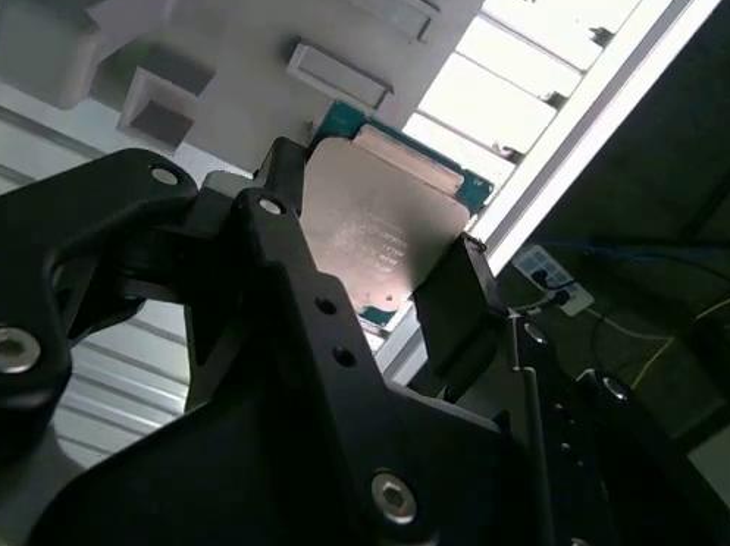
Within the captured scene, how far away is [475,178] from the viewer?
0.140 meters

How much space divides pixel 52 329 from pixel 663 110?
131.6 centimetres

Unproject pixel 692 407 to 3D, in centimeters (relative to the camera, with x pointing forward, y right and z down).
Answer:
(168.2, 91.2, 37.4)

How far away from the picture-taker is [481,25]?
30.7 centimetres

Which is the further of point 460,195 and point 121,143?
point 121,143

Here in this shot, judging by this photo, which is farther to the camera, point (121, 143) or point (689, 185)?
point (689, 185)

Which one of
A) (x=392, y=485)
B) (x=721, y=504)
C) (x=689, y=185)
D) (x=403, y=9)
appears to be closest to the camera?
(x=392, y=485)

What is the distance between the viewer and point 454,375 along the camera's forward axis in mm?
131

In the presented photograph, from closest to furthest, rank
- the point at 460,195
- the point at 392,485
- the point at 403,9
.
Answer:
the point at 392,485 → the point at 460,195 → the point at 403,9

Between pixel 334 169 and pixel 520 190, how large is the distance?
25.5 centimetres

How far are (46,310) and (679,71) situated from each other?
1.305 metres

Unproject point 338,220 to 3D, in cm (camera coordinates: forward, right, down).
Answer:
(14.2, -0.7, -1.3)

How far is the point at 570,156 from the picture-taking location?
1.151 feet

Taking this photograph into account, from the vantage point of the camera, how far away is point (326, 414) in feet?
0.221

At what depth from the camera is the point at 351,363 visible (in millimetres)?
79

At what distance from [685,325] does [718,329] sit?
0.315 ft

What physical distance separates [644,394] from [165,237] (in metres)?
1.785

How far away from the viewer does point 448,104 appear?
33.2 cm

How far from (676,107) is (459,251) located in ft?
4.030

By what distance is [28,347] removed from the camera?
0.060m

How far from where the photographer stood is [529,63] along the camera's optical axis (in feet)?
1.052

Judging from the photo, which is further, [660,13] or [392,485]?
[660,13]

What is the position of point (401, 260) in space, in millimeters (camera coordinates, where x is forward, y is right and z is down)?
(150, 9, -3)
